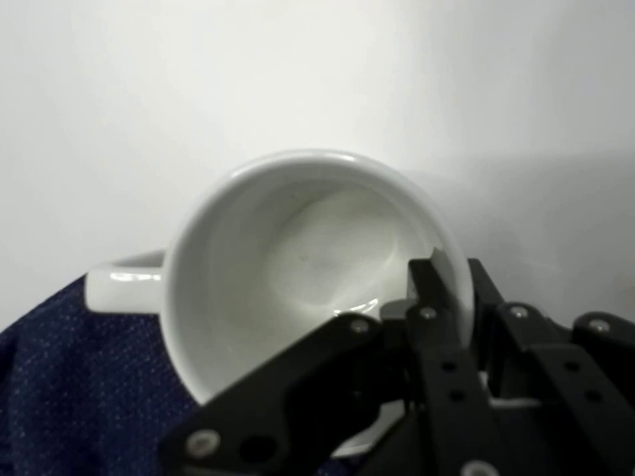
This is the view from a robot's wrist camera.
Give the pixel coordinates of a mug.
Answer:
(325, 245)
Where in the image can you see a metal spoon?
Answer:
I can't answer that: there isn't a metal spoon in the photo.
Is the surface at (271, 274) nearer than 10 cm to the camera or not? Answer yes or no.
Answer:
No
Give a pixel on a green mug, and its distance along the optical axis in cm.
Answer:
This image doesn't seem to have a green mug in it.
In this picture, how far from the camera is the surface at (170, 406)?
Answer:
From where the picture was taken, the surface at (170, 406) is about 21.3 cm away.
